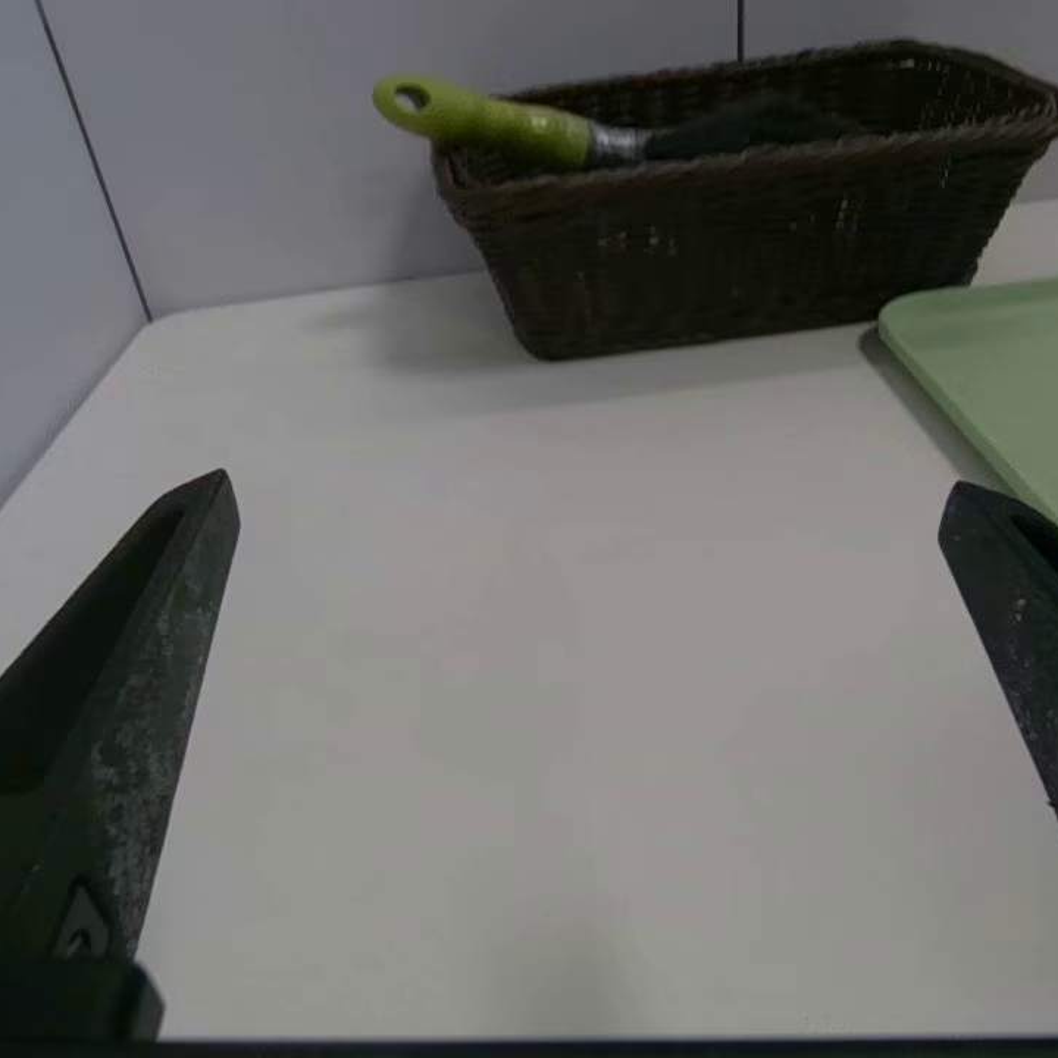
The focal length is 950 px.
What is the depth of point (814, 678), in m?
0.284
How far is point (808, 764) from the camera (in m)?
0.258
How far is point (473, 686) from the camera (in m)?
0.302
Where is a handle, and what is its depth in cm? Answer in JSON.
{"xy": [432, 108], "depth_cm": 47.2}
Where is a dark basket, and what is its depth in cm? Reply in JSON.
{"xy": [766, 240], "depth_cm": 44.2}
